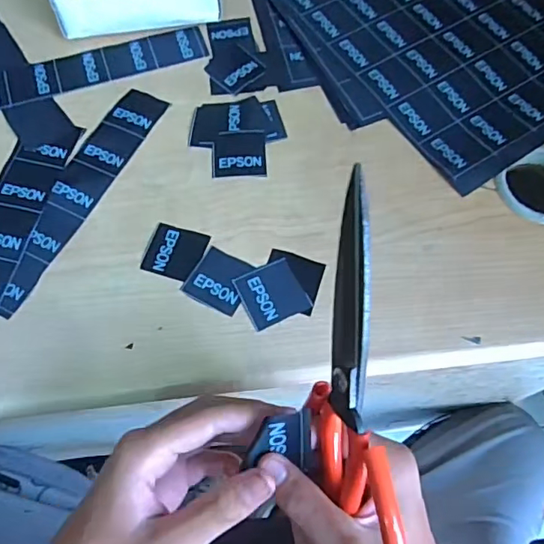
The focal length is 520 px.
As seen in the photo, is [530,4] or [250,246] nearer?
[250,246]

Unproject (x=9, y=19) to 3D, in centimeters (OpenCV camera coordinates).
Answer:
(-22.7, -21.9, 45.1)

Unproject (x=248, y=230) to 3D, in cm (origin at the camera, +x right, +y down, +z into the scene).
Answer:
(-1.7, -2.9, 37.0)

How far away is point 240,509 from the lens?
0.24m

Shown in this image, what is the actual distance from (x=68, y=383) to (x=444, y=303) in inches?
9.78

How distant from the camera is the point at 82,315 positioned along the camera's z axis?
1.122ft

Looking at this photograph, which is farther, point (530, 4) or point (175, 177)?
point (530, 4)

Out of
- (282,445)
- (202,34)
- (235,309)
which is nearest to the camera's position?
(282,445)

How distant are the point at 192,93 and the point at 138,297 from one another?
0.18 m

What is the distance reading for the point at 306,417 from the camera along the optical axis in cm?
26.1

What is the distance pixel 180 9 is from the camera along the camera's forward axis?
17.30 inches

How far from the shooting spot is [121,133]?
404mm

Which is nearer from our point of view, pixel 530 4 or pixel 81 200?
pixel 81 200

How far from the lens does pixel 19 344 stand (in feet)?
1.10

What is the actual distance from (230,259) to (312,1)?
259 mm

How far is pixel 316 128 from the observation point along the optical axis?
407 mm

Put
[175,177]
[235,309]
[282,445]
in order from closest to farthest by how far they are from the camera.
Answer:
[282,445] → [235,309] → [175,177]

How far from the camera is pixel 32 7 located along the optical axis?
17.89 inches

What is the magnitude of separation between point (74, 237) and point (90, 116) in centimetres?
10.8

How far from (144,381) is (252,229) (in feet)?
0.41

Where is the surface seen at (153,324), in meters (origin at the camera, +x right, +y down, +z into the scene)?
(-0.077, 0.034, 0.340)

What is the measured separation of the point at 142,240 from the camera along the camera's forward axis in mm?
365

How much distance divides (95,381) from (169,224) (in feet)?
0.39
